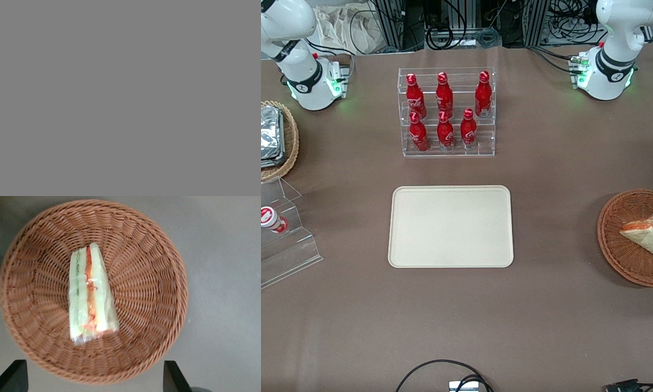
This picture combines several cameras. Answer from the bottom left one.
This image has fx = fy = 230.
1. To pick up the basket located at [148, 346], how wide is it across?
~28.8 centimetres
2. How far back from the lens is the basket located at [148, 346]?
~38.4 centimetres
